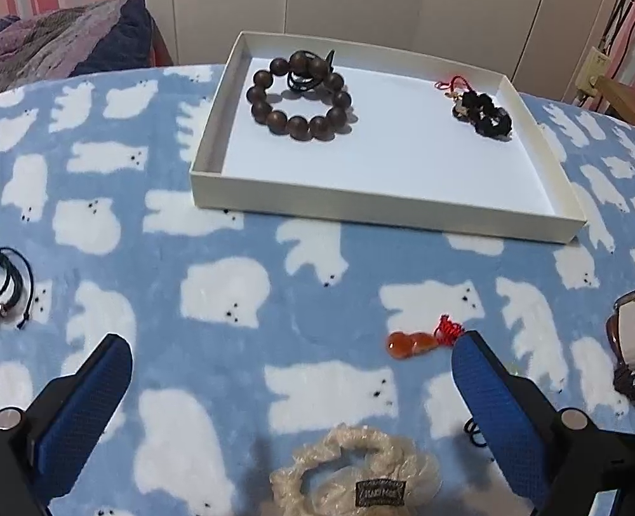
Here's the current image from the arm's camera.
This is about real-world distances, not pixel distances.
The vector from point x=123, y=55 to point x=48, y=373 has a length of 894 millimeters.
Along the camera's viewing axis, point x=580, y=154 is 409 millimeters out.
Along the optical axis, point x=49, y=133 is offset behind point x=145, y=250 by 49 millimeters.
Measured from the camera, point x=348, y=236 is 290 millimeters away.
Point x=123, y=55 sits 799 millimeters from the camera.
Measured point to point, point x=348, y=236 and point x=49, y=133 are 303 millimeters apart.
